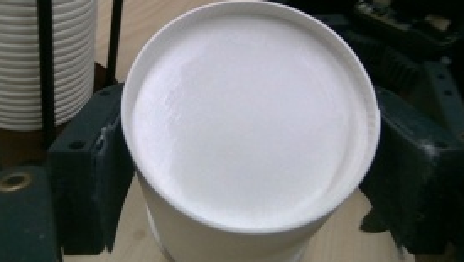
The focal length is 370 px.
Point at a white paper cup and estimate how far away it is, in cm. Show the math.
Location: (252, 114)
Edge pixels: (138, 174), (375, 103)
Span in pixels = sqrt((375 - 138)^2 + (174 - 103)^2) = 247 px
Physical span ≈ 5.3 cm
Depth = focal length * physical span / span in pixels = 370 * 5.3 / 247 = 7.9 cm
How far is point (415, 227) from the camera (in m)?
0.073
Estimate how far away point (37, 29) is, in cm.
16.0
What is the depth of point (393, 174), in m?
0.079
